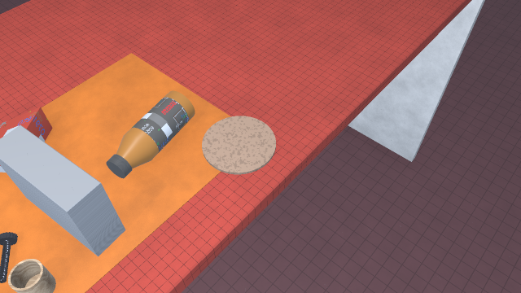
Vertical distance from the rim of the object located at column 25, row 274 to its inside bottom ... 32 millimeters
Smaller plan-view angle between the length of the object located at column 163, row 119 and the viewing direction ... 31°
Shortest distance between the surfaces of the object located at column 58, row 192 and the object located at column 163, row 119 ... 44 millimeters
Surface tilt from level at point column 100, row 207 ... 90°
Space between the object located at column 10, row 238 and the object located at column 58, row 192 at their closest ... 38 millimeters
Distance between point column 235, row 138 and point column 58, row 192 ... 243 millimeters
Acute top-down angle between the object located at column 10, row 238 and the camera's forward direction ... 14°
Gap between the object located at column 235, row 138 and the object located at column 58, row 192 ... 134 millimeters
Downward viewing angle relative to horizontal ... 50°
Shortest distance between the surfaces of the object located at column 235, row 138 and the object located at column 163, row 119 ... 29 millimeters
